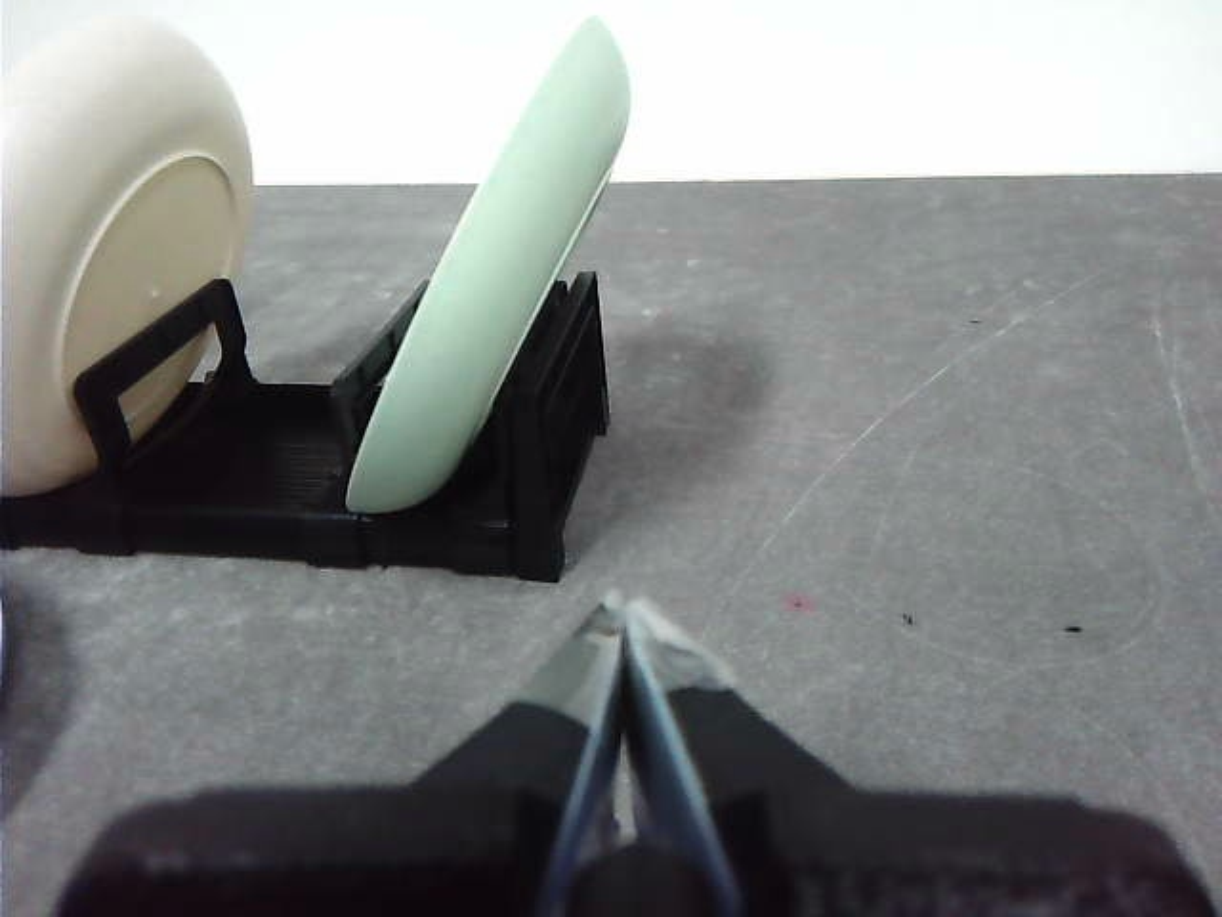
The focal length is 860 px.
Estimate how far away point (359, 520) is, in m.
0.329
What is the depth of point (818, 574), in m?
0.320
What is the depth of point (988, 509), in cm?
34.6
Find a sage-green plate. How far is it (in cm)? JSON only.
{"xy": [524, 218], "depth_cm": 24.0}
